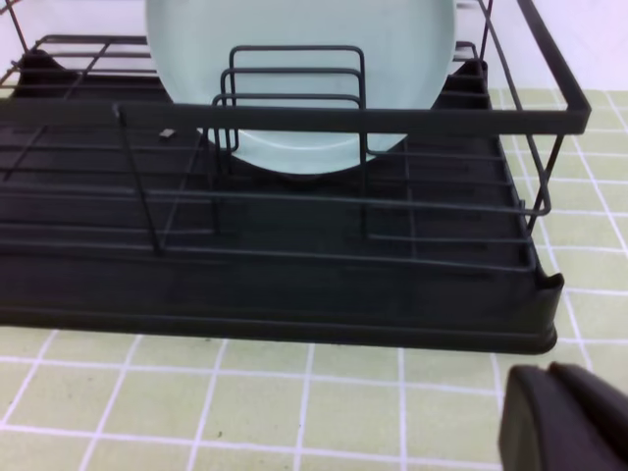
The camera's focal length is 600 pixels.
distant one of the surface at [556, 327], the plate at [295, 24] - The plate at [295, 24]
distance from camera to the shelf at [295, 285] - 35 cm
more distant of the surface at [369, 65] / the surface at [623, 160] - The surface at [623, 160]
